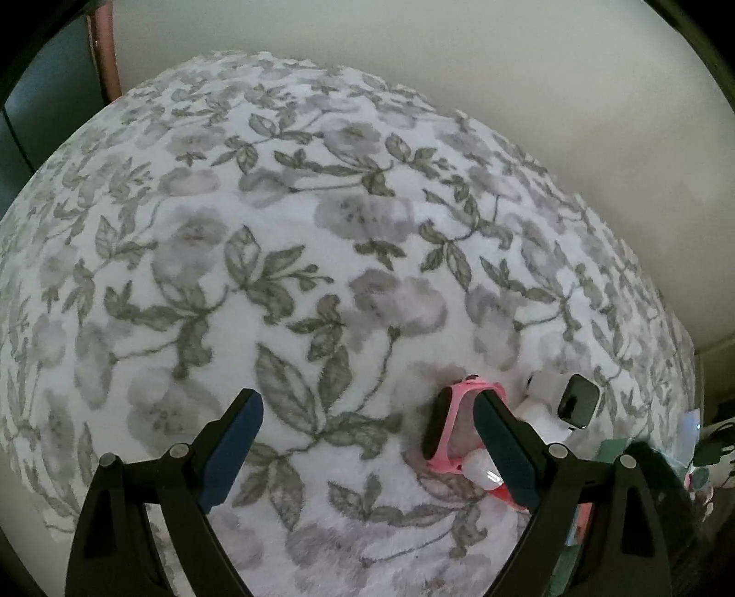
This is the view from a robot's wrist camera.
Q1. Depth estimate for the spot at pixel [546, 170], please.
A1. From the viewpoint of this photo, the spot at pixel [546, 170] is 0.30 metres away.

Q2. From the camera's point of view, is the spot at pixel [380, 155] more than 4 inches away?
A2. Yes.

